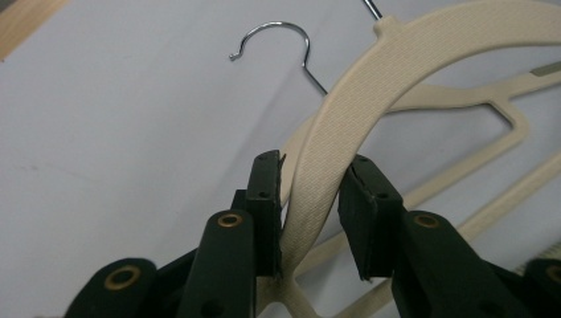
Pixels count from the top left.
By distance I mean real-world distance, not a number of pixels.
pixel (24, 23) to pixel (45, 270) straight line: 24 centimetres
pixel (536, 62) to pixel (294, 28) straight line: 14 centimetres
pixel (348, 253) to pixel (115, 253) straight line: 12 centimetres
